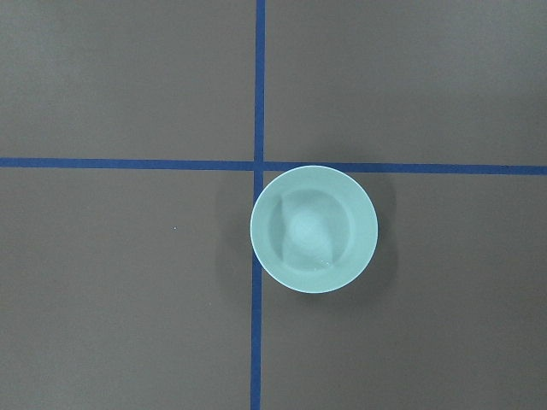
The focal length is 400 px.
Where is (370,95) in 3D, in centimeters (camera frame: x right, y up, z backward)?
(10.6, 12.1, -43.2)

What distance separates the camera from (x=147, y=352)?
1.335ft

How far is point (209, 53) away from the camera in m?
0.43

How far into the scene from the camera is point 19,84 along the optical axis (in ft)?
1.40

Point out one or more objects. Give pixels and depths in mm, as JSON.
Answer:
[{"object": "single green bowl", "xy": [314, 228], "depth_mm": 416}]

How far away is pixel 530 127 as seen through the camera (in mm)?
431

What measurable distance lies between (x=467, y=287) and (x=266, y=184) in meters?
0.24

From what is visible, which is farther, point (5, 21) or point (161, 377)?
point (5, 21)

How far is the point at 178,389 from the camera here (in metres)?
0.40

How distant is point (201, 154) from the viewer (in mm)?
424

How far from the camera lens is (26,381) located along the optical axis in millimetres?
402

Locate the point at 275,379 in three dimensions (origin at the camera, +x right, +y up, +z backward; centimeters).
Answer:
(0.2, -17.8, -40.7)

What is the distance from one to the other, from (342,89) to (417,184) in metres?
0.13

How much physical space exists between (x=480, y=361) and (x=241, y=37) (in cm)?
42.8

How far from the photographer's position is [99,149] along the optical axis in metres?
0.42

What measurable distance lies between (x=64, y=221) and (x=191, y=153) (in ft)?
0.49

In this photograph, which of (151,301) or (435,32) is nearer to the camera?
(151,301)
